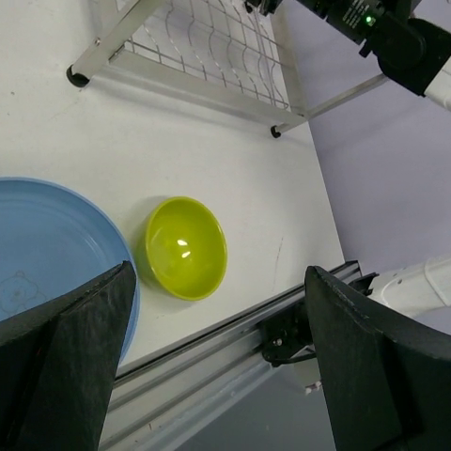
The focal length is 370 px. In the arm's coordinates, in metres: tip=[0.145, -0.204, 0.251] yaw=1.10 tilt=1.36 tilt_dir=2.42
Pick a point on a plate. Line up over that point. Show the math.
Plate: pixel (20, 241)
Where the gripper would land: (2, 315)
Error right in the image ≈ -0.001 m
Error up in the image ≈ 0.062 m
Image right, in the arm's axes = (cos(yaw), sin(yaw)) = (cos(1.10), sin(1.10)) = (0.454, 0.891)
Image up, in the arm's axes = (-sin(yaw), cos(yaw)) = (-0.891, 0.454)
Move = error right * image right + error up * image up = -0.001 * (0.454, 0.891) + 0.062 * (-0.891, 0.454) = (-0.056, 0.027) m
New position = tip + move = (0.145, -0.204) + (-0.056, 0.027) = (0.089, -0.177) m
Length of the move = sqrt((-0.056)^2 + 0.027^2) = 0.062 m
Lined up before the move (within 0.02 m)? 0.062 >= 0.02, so no
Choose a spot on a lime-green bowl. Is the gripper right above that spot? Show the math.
Lime-green bowl: pixel (180, 249)
Where the gripper would land: (2, 315)
Error right in the image ≈ 0.167 m
Error up in the image ≈ 0.094 m
Image right, in the arm's axes = (cos(yaw), sin(yaw)) = (cos(1.10), sin(1.10)) = (0.454, 0.891)
Image up, in the arm's axes = (-sin(yaw), cos(yaw)) = (-0.891, 0.454)
Move = error right * image right + error up * image up = 0.167 * (0.454, 0.891) + 0.094 * (-0.891, 0.454) = (-0.008, 0.191) m
New position = tip + move = (0.145, -0.204) + (-0.008, 0.191) = (0.137, -0.013) m
Length of the move = sqrt((-0.008)^2 + 0.191^2) = 0.191 m
Lined up (within 0.02 m)? 0.191 >= 0.02, so no
